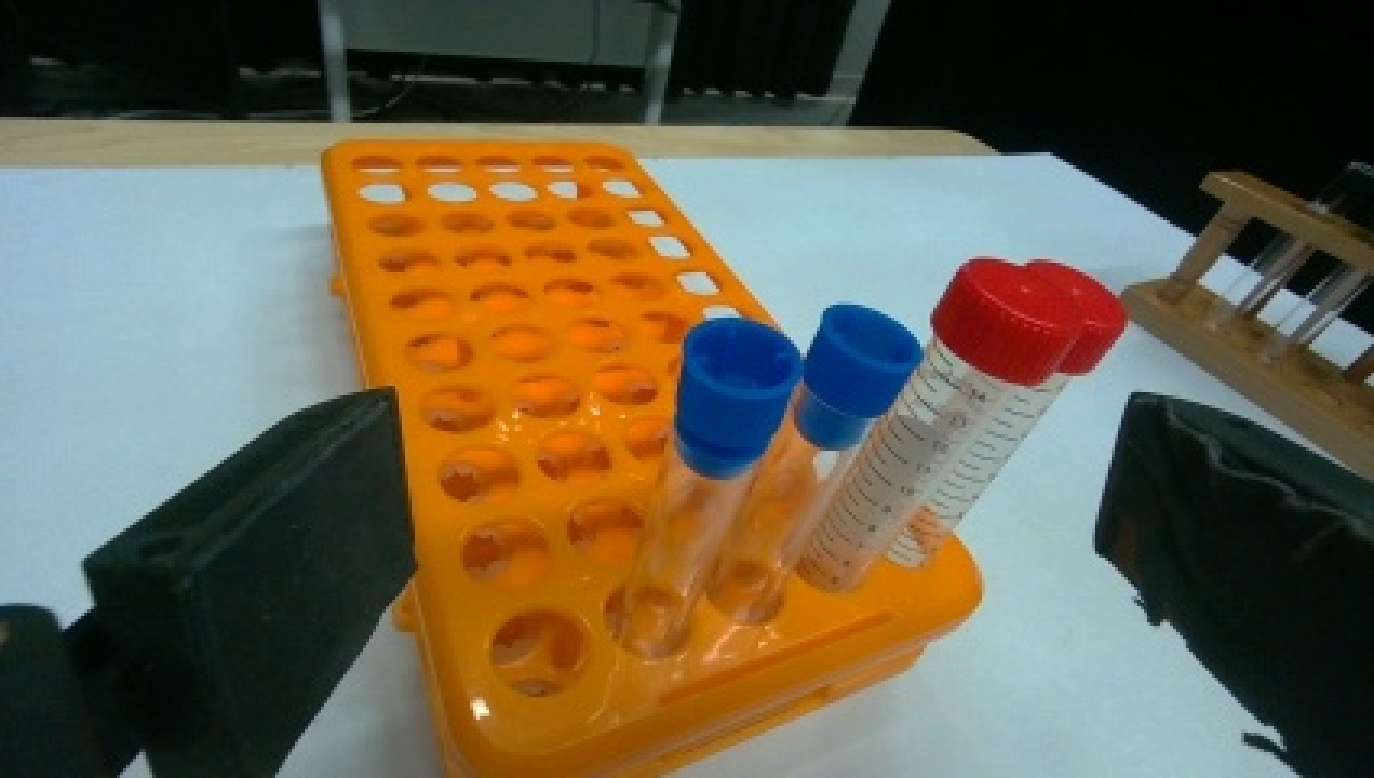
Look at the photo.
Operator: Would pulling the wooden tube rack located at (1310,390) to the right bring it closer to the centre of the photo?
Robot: no
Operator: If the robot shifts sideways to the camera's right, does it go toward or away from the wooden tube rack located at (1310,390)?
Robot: toward
